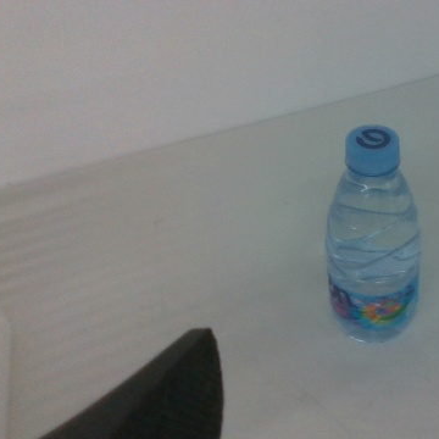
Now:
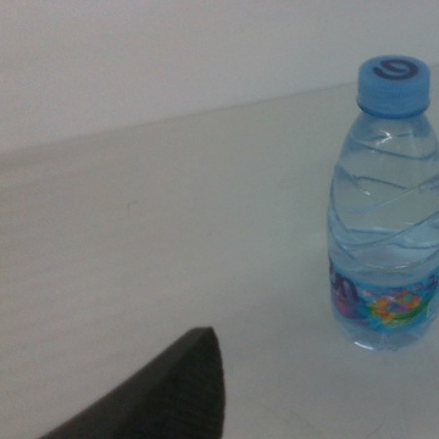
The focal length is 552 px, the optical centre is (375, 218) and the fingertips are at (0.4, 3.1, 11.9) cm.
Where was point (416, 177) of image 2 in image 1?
[393, 217]
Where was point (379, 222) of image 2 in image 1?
[365, 250]
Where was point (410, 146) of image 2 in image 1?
[387, 195]
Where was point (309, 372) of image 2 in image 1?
[314, 361]
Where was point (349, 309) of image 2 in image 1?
[344, 312]
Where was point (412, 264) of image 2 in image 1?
[393, 278]
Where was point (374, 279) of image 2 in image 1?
[364, 291]
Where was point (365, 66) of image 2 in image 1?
[350, 135]
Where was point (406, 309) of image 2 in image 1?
[390, 311]
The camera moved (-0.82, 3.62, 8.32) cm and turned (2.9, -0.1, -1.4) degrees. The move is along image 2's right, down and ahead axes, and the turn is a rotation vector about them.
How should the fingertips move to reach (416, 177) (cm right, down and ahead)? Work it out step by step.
Same point in image 1: (393, 217)
Lens distortion: small
Corrected for the turn = (393, 217) rotated by (-2.9, 0.1, 1.4) degrees = (394, 245)
Disparity in y = 245 - 177 = 68 px
Pixels from centre = 245 - 218 = 27 px
Depth = (focal length * move down - pixels from centre * move ahead) / disparity = (552 * 3.62 - 27 * 8.32) / 68 = (1998.24 - 224.64) / 68 = 1773.6 / 68 = 26.1 cm
Right of the camera = (x - centre x) * depth / focal length = (416 - 375) * 26.1 / 552 = 1.9 cm
Down from the camera = (y - centre y) * depth / focal length = (177 - 218) * 26.1 / 552 = -1.9 cm
Offset = (right, down, depth) - fingertips = (1.9, -1.9, 26.1) - (0.4, 3.1, 11.9) = (1.5, -5.0, 14.2) cm
Between the fingers? no
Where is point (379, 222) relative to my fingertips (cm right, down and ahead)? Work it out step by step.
Same point in image 1: (365, 250)
Lens distortion: small
Corrected for the turn = (365, 250) rotated by (-2.9, 0.1, 1.4) degrees = (365, 278)
Disparity in y = 278 - 222 = 56 px
Pixels from centre = 278 - 218 = 60 px
Depth = (focal length * move down - pixels from centre * move ahead) / disparity = (552 * 3.62 - 60 * 8.32) / 56 = (1998.24 - 499.2) / 56 = 1499.04 / 56 = 26.8 cm
Right of the camera = (x - centre x) * depth / focal length = (379 - 375) * 26.8 / 552 = 0.2 cm
Down from the camera = (y - centre y) * depth / focal length = (222 - 218) * 26.8 / 552 = 0.2 cm
Offset = (right, down, depth) - fingertips = (0.2, 0.2, 26.8) - (0.4, 3.1, 11.9) = (-0.2, -2.9, 14.9) cm
Between the fingers? no
